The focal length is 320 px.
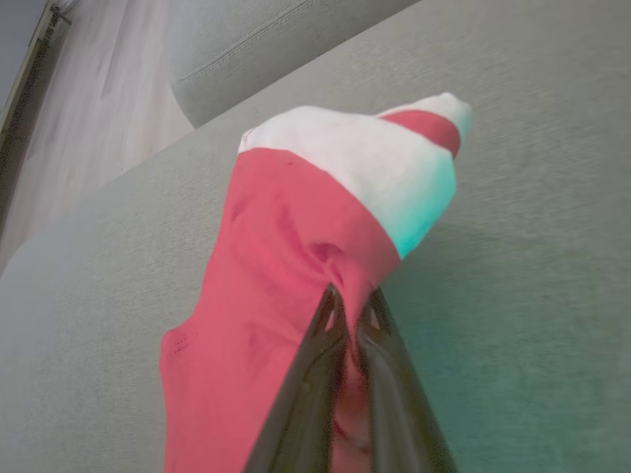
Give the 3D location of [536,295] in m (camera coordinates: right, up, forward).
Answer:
(0.099, -0.026, 0.134)

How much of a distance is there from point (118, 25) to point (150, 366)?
2239 mm

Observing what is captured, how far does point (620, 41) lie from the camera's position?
0.511 feet

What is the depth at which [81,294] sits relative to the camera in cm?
34.3

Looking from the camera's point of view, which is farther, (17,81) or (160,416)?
(17,81)

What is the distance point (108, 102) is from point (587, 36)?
1.825 meters

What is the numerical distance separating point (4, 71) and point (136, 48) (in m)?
1.047

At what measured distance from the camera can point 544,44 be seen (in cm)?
17.8

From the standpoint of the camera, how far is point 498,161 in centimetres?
16.5

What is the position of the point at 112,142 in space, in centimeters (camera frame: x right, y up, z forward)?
(-81.2, 37.6, 139.7)

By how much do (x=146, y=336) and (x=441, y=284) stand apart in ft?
0.748

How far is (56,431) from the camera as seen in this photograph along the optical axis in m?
0.292

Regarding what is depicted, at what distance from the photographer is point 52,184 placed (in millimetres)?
1598

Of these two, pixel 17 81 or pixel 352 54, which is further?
pixel 17 81

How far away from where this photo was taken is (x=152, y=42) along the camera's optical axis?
1.524 meters

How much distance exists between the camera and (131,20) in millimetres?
1793

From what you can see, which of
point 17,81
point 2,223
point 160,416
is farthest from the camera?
point 17,81

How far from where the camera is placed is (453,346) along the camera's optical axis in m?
0.144

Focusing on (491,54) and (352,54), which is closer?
(491,54)

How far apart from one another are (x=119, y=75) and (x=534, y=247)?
1922mm

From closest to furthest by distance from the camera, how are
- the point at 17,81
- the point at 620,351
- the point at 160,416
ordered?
the point at 620,351, the point at 160,416, the point at 17,81

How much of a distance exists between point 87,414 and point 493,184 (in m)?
0.354

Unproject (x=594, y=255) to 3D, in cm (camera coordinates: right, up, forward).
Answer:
(12.1, -0.8, 12.8)
